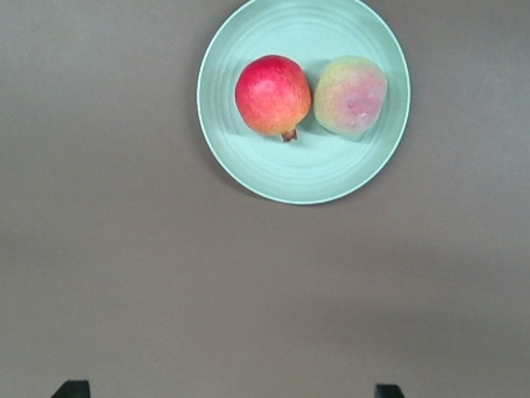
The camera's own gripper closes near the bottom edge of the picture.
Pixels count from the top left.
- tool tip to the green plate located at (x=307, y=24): 44.2 cm
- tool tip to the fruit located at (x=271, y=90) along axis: 30.9 cm
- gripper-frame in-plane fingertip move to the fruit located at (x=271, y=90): 1.7 cm to the right / 14.7 cm up
